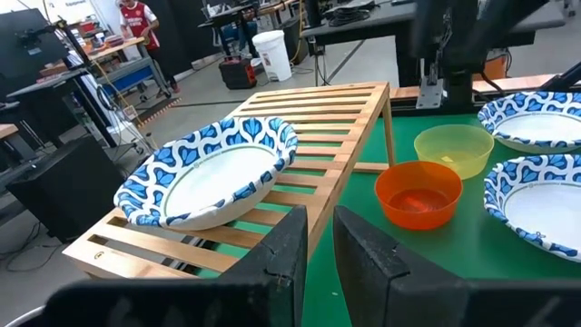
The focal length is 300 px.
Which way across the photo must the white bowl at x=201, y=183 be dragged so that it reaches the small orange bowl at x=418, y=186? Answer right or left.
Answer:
Right
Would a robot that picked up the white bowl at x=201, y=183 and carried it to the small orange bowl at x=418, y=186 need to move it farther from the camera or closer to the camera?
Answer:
Farther
